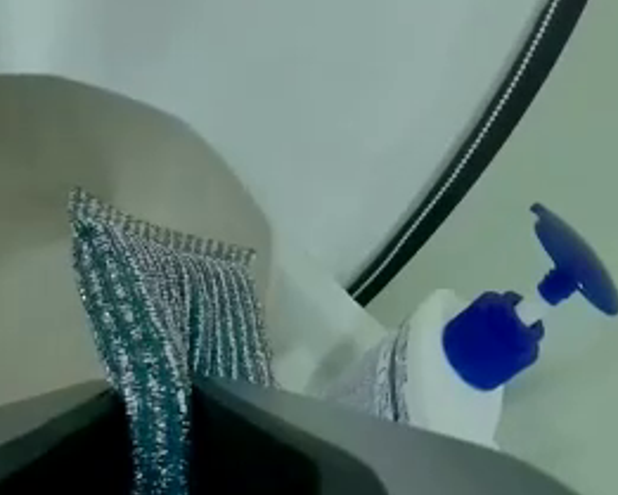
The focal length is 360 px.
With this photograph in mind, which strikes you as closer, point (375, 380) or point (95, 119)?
point (375, 380)

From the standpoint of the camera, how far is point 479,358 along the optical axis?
0.124 m

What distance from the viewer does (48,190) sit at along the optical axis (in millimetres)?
218

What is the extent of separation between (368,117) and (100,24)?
38.2 centimetres

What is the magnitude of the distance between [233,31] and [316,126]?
0.335 feet

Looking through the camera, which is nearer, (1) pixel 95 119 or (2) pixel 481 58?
(2) pixel 481 58

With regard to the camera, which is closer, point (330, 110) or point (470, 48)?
point (470, 48)

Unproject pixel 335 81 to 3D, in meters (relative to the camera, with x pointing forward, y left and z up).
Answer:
(0.213, -0.020, 0.100)

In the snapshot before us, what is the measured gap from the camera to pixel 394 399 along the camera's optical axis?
13.4cm

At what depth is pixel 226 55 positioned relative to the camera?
0.829 feet

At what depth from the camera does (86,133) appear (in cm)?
23.1

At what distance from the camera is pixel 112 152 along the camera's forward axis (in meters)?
0.240

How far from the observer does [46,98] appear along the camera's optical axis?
0.684 feet

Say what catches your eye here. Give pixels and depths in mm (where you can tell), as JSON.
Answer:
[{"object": "teal mesh scrubber", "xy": [152, 389]}, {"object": "blue pump", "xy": [493, 339], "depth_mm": 122}]

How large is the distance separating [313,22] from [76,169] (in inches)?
8.05

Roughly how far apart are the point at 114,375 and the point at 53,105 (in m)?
0.241

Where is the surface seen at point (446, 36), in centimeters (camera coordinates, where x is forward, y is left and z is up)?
(17.0, -7.5, 10.1)

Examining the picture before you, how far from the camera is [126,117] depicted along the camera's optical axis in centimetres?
23.9
